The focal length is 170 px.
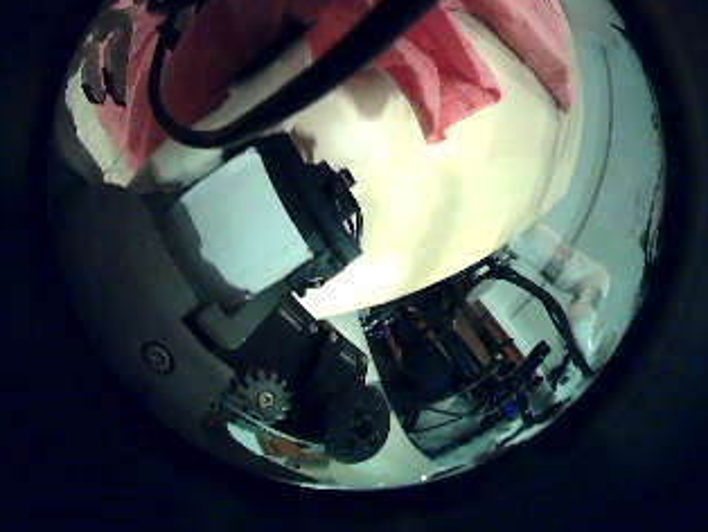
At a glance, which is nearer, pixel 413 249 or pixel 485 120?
pixel 485 120

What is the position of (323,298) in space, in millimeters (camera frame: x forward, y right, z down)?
(161, -26, 30)

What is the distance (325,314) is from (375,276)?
0.070 meters

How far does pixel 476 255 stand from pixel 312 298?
0.663 ft

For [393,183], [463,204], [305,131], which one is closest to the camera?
[305,131]

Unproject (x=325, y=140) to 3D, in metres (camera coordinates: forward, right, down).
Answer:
(0.061, -0.013, -0.054)

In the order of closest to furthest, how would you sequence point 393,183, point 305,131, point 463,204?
point 305,131
point 393,183
point 463,204

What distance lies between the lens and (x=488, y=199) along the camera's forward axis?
0.128 meters

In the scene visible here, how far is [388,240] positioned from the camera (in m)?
0.123

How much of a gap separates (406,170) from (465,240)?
0.395 feet

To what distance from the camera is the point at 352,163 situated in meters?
0.073

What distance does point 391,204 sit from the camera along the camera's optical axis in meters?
0.099

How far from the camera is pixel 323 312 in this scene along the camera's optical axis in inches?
7.12

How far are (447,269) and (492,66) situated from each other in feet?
0.660

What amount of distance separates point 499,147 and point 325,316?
0.226 meters

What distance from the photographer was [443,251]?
0.525ft

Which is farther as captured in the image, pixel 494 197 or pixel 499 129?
pixel 494 197

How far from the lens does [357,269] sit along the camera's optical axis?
0.455 feet

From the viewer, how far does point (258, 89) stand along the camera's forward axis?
0.036 m

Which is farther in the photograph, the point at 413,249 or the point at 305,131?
the point at 413,249

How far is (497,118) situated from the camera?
0.067 meters

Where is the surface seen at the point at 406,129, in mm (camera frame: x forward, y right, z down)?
(64, 28, -65)

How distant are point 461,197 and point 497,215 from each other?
0.289 ft
